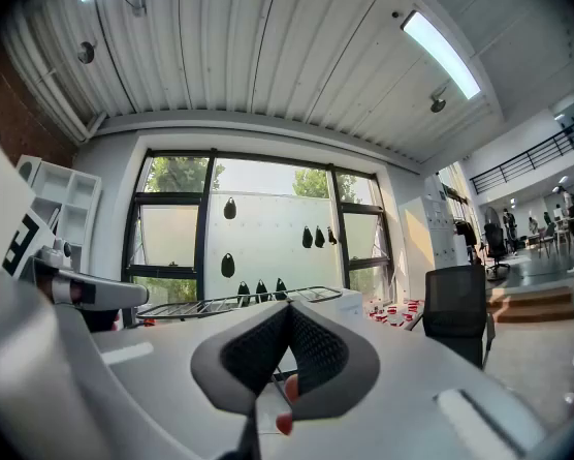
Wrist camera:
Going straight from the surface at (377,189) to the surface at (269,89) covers 88.0 inches.
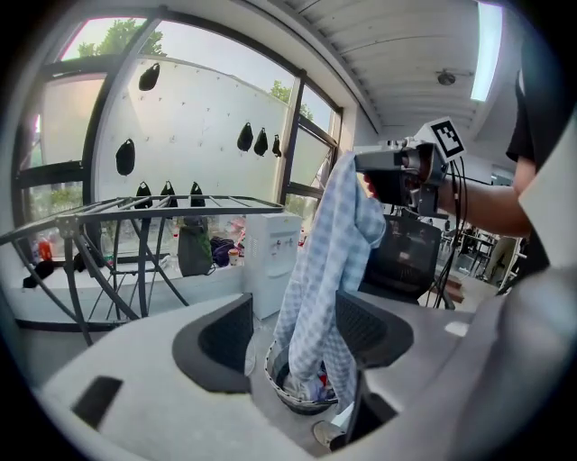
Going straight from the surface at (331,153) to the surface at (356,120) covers 26.6 inches.
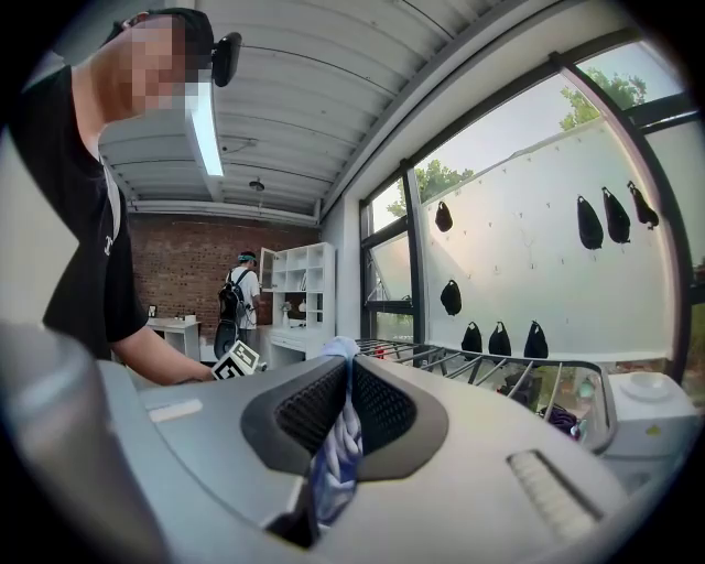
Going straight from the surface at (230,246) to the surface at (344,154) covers 90.3 inches.
